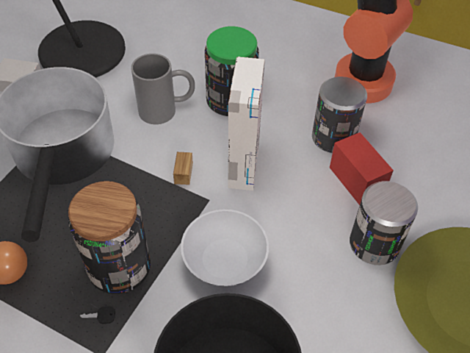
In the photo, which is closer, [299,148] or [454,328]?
[454,328]

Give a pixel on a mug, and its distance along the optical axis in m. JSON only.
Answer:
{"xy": [158, 90], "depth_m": 0.944}

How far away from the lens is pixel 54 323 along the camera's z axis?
2.565 feet

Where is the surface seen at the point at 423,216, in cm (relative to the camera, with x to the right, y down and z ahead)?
(28.9, 6.1, 89.6)

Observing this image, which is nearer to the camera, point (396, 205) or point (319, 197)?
point (396, 205)

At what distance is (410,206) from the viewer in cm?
77.3

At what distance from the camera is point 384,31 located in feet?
2.997

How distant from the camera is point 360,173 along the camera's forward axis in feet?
2.848

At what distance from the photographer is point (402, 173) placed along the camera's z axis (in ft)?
3.106

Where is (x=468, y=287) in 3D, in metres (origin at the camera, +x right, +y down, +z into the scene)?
(0.327, 0.155, 0.819)

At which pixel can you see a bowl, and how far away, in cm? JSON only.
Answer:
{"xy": [225, 247], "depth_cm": 85.3}

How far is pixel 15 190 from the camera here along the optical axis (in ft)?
3.000

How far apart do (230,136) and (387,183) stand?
22.5 centimetres

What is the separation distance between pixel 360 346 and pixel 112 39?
71.6 centimetres

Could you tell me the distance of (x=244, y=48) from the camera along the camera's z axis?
92.8 centimetres

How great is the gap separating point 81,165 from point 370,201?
439 millimetres

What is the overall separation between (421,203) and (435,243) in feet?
0.274

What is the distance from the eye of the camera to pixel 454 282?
32.42 inches

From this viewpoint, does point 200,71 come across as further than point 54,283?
Yes
